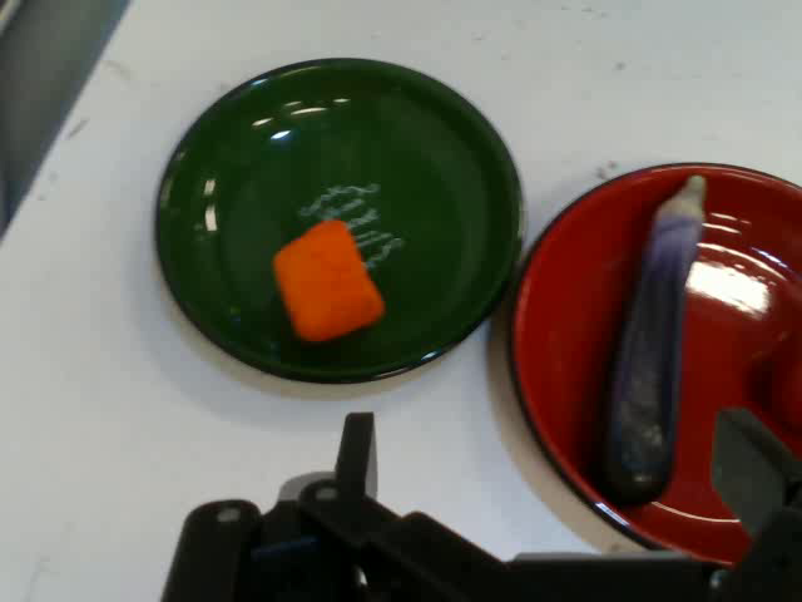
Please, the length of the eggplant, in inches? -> 7.3 in.
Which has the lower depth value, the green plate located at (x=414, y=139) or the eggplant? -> The eggplant.
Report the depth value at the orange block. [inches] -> 16.5 in.
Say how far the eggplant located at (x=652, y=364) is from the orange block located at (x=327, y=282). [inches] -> 7.3 in.
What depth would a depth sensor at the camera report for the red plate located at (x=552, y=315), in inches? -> 18.2 in.
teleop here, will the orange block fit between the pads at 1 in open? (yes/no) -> No.
